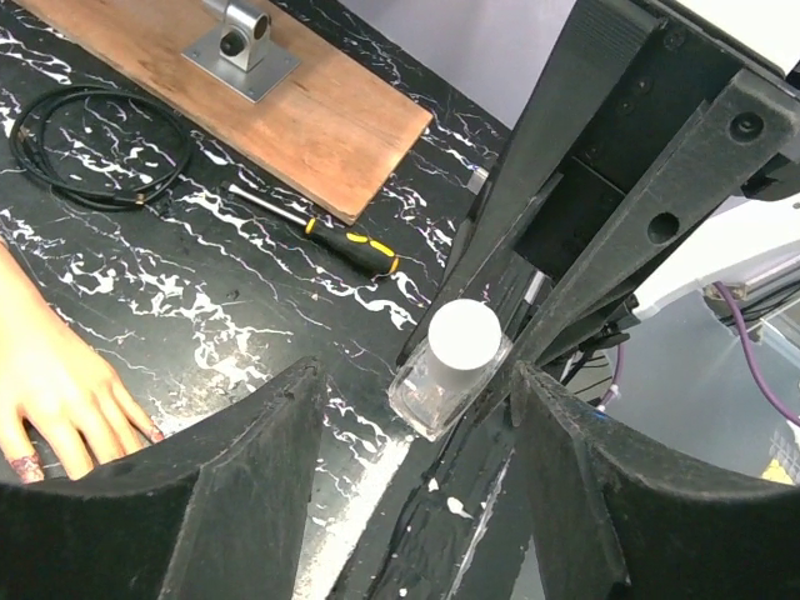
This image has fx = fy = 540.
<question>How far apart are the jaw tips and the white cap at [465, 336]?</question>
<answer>3.5 cm</answer>
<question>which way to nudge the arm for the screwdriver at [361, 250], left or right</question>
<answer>left</answer>
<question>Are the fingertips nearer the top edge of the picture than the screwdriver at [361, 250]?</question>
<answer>no</answer>
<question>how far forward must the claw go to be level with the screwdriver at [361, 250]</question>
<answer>33.0 cm</answer>
